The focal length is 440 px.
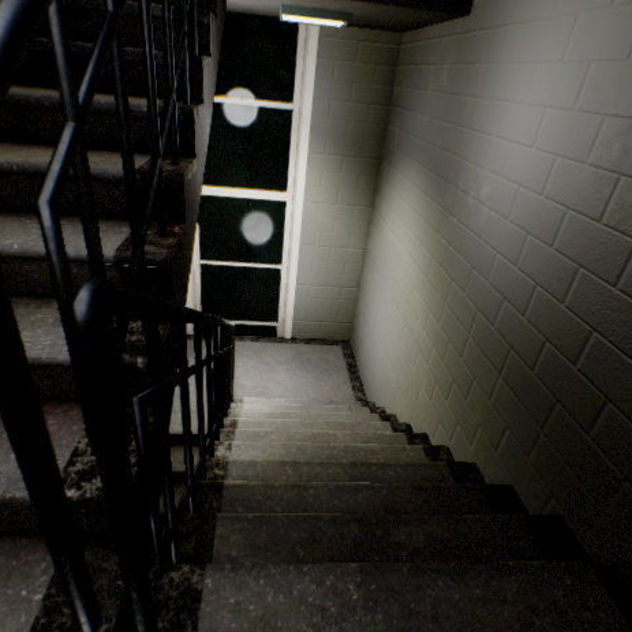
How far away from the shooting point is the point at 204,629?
3.40ft

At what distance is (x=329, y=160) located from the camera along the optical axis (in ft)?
15.6

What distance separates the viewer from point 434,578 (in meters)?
1.23

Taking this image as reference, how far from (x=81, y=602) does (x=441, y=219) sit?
114 inches

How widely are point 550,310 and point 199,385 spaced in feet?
4.87

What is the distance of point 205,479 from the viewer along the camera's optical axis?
1937 mm

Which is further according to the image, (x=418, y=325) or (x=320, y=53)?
(x=320, y=53)

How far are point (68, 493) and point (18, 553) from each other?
223 millimetres

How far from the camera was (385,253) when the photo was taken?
4388 mm

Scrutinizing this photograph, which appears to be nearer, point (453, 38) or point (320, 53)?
point (453, 38)

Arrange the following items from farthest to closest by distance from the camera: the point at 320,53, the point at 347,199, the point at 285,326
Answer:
1. the point at 285,326
2. the point at 347,199
3. the point at 320,53

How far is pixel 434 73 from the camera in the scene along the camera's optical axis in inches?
134

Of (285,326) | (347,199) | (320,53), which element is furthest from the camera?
(285,326)

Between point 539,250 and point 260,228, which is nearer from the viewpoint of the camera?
point 539,250

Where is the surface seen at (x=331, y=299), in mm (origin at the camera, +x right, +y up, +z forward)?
(178, 188, 5521)

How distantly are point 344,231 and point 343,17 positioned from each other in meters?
2.16

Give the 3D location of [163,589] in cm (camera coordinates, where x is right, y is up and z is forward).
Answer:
(-41, -73, 111)

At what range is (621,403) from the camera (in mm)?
1484

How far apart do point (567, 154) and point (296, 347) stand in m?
4.02

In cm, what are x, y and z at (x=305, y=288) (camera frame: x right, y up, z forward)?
(-15, 32, 542)

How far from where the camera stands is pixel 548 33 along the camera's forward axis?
2.07m

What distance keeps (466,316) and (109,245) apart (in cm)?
200

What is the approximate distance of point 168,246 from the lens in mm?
1390
